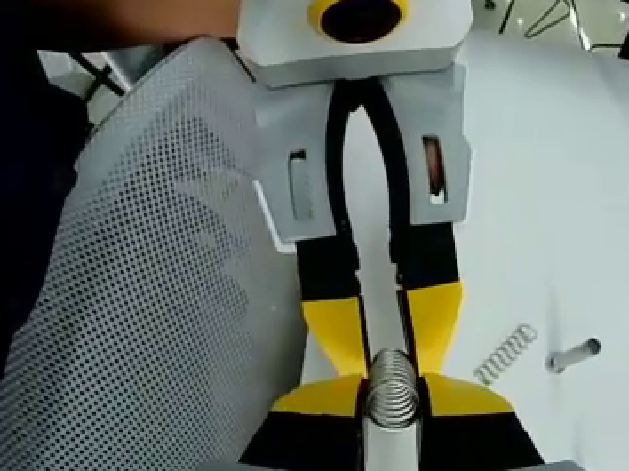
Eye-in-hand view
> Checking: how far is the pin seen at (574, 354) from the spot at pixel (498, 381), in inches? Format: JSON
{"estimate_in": 2.3}
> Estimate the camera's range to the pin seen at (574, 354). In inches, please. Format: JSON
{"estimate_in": 7.4}
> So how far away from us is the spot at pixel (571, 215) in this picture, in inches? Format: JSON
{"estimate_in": 11.0}
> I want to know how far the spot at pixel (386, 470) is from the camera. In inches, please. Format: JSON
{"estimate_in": 8.4}
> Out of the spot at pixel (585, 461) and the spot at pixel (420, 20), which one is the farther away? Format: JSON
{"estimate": "spot at pixel (585, 461)"}
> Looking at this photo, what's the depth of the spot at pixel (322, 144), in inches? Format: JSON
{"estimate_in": 5.2}
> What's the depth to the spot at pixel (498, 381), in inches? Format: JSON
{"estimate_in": 9.0}
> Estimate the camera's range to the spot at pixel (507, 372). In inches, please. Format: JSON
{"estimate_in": 9.0}
